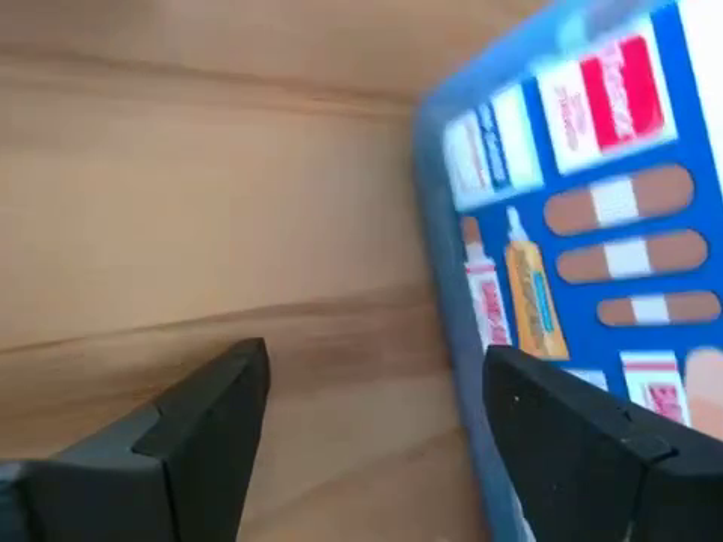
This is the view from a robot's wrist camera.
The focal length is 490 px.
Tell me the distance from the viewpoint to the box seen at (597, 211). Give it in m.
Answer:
0.103 meters
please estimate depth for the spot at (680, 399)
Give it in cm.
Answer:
9.5 centimeters
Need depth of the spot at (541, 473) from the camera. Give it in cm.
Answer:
8.2 centimeters
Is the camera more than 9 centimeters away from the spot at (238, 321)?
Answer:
Yes
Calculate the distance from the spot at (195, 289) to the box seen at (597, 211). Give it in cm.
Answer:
8.7 centimeters
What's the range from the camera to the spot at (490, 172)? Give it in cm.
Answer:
12.0 centimeters
